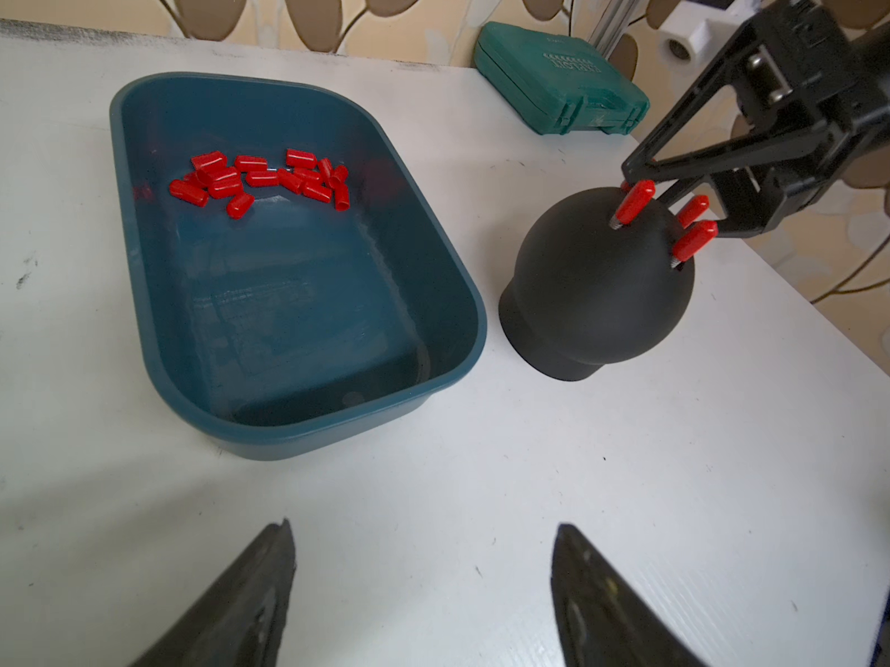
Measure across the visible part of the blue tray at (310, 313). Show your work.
Actual size ≈ 16.9 cm
Edge pixels: (131, 281), (440, 228)
Apparent size = √((440 − 131)² + (281 − 228)²) = 314 px
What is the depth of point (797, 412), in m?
0.370
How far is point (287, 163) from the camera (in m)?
0.308
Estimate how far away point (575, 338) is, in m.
0.261
